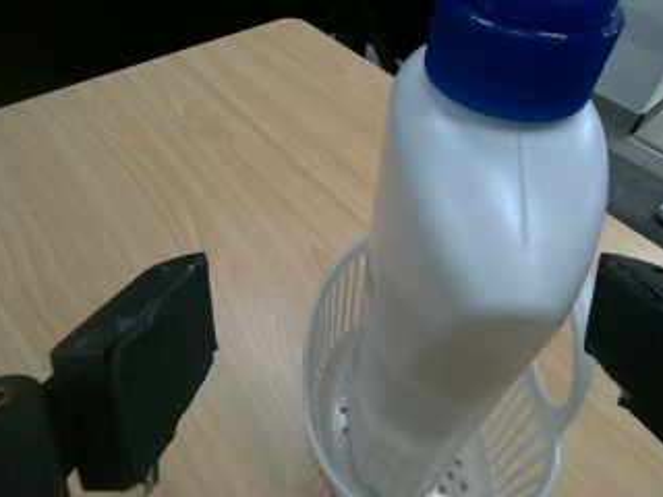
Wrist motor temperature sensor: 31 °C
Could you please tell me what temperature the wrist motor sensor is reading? The wrist motor temperature sensor is reading 31 °C.
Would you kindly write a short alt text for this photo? A white bottle with a blue cap sits in a slotted basket on a table, between two dark gripper fingers.
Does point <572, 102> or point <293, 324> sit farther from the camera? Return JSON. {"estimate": "point <293, 324>"}
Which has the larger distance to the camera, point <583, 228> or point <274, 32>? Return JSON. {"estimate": "point <274, 32>"}
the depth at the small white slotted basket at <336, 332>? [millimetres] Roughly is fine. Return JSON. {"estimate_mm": 225}
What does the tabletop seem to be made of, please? Wood or wood-effect laminate
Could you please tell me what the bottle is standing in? The bottle is standing in a white slotted basket.
